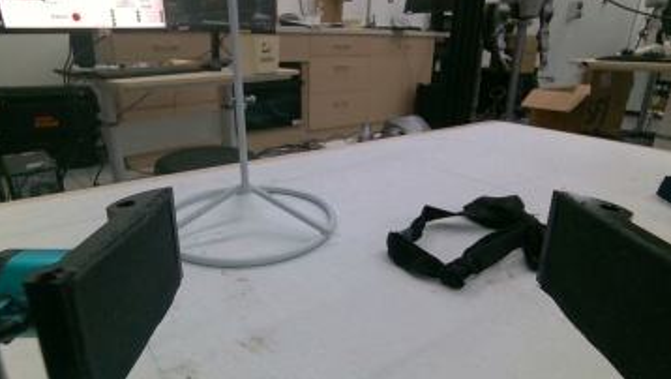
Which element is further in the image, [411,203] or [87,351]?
[411,203]

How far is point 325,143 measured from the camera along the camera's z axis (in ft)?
9.87

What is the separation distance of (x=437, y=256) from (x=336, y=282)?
0.07 m

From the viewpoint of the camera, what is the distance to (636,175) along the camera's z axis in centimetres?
45.4

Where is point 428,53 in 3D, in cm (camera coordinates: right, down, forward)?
(79.6, -117.1, 351.6)

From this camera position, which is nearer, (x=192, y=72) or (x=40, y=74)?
(x=192, y=72)

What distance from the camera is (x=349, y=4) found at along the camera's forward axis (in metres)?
3.22

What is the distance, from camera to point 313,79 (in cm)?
294.6

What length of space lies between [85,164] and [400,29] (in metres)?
2.51

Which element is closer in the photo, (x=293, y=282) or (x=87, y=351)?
(x=87, y=351)

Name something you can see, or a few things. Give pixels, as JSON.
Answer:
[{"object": "black bow tie", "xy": [473, 235]}]

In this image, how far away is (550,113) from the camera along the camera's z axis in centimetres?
215.6

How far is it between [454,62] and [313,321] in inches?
56.88

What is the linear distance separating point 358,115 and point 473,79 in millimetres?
1836

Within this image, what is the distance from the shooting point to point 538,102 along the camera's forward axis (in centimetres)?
215.9

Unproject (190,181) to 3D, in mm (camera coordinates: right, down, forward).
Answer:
(-145, -8, 398)

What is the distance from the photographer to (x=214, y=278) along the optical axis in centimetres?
24.0

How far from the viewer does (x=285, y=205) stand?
12.65 inches
